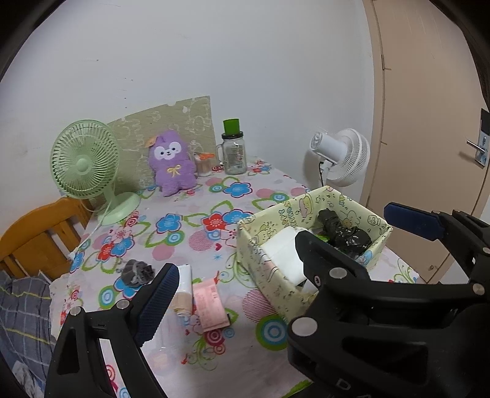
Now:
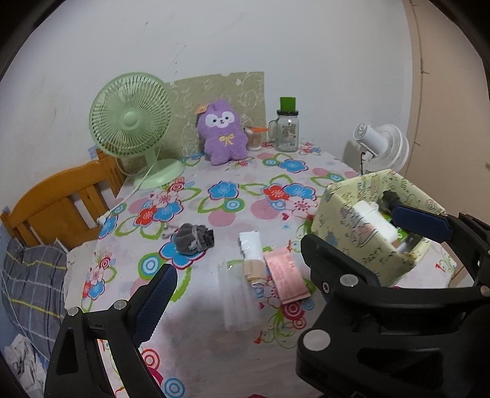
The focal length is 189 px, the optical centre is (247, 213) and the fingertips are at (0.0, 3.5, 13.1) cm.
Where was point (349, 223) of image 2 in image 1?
[255, 259]
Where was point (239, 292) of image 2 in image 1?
[168, 321]
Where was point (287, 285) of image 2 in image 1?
[208, 315]
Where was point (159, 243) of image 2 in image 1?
[114, 277]
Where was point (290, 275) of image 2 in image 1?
[212, 305]
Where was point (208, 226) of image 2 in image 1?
[149, 261]
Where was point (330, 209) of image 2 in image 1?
[242, 244]
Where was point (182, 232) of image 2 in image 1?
[126, 269]
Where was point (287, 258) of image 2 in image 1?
[211, 290]
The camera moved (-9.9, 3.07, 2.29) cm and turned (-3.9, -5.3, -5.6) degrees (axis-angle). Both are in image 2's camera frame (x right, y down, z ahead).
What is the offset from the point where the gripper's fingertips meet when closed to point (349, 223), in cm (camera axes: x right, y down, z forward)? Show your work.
Same point in image 1: (255, 259)
Lens distortion: too large to triangulate
Depth ≈ 20.9 cm
Right of the camera ≈ 12.7 cm
Down from the camera ≈ 1.2 cm
Offset = (right, down, depth) - fingertips = (12.7, 1.2, 20.9) - (0.0, 3.5, 13.1) = (12.7, -2.3, 7.8) cm
Is that point where the fingertips would close? no
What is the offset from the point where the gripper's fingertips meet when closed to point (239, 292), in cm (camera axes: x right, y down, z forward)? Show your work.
Same point in image 1: (168, 321)
Lens distortion: too large to triangulate
Depth ≈ 23.9 cm
Right of the camera ≈ -1.1 cm
Down from the camera ≈ 10.7 cm
Offset = (right, down, depth) - fingertips = (-1.1, 10.7, 23.9) - (0.0, 3.5, 13.1) = (-1.1, 7.2, 10.8) cm
Is that point where the fingertips would close? no
